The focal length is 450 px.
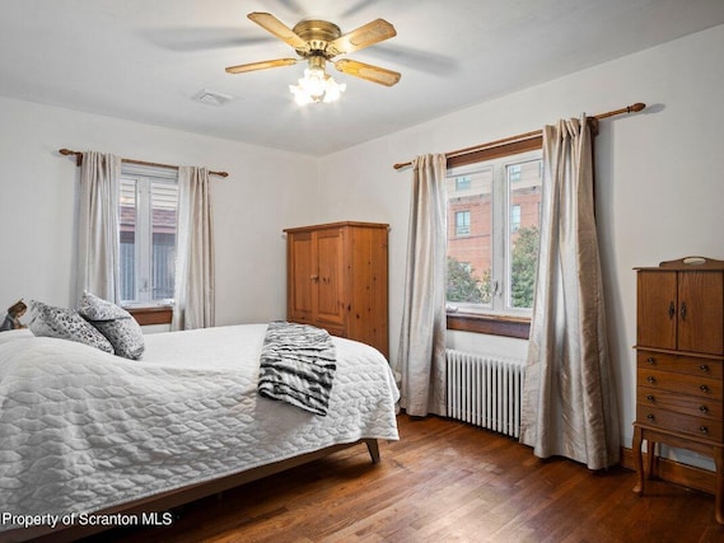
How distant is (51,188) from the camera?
338 cm

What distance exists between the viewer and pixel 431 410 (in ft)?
12.0

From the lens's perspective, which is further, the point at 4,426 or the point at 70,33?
the point at 70,33

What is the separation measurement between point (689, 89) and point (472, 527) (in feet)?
8.40

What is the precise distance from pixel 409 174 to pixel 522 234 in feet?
3.87

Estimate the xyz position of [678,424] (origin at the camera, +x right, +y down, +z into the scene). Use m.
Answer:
(1.59, 0.76, 2.26)

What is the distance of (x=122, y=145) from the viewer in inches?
146

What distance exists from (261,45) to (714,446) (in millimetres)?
3068

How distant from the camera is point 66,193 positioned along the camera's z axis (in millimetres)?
3454

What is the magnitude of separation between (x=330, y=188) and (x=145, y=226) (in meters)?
1.90

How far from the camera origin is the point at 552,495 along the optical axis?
7.85 feet

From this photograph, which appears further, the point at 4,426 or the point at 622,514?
the point at 622,514

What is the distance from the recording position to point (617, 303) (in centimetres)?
272

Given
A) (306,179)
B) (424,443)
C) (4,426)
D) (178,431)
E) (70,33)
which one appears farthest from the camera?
(306,179)

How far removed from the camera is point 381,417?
2.68 meters

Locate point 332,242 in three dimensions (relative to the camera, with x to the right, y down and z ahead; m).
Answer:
(-0.26, -0.26, 4.01)

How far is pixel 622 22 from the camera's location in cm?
229

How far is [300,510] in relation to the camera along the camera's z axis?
7.30ft

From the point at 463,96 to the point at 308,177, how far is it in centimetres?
215

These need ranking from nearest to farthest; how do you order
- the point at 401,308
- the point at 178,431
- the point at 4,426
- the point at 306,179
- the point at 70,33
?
the point at 4,426
the point at 178,431
the point at 70,33
the point at 401,308
the point at 306,179

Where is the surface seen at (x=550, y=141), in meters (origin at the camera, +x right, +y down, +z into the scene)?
(1.23, -0.85, 2.93)

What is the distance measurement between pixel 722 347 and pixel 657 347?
0.26 m
